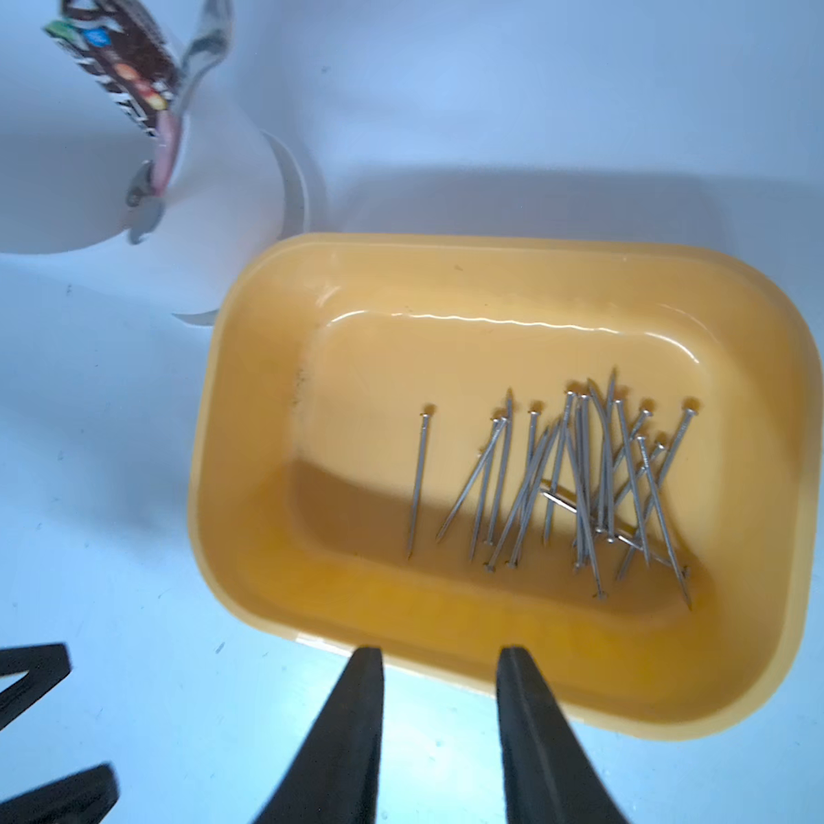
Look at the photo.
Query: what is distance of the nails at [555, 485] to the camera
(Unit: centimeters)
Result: 22.9 centimeters.
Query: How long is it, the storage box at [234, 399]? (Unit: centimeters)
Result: 24.0 centimeters.
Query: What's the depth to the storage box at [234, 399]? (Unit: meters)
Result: 0.221 meters.
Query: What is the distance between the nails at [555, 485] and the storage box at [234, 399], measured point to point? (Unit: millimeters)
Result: 161 millimeters.
